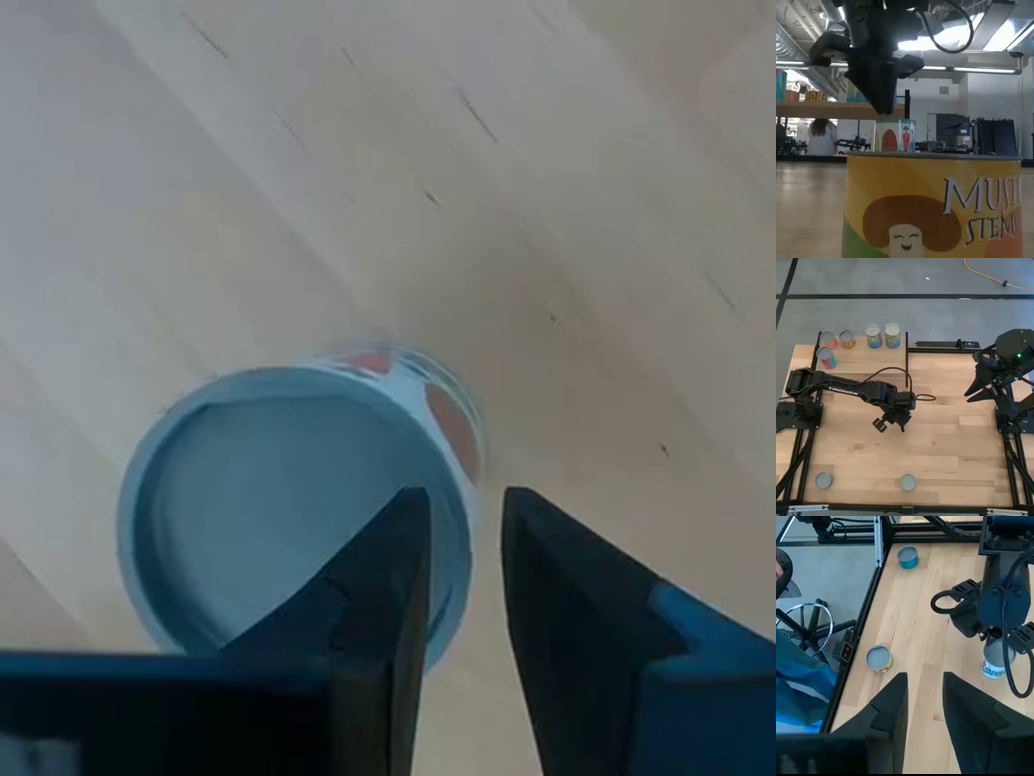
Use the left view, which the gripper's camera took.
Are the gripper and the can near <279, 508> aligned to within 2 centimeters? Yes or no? No
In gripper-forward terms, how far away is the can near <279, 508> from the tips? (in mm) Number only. 16
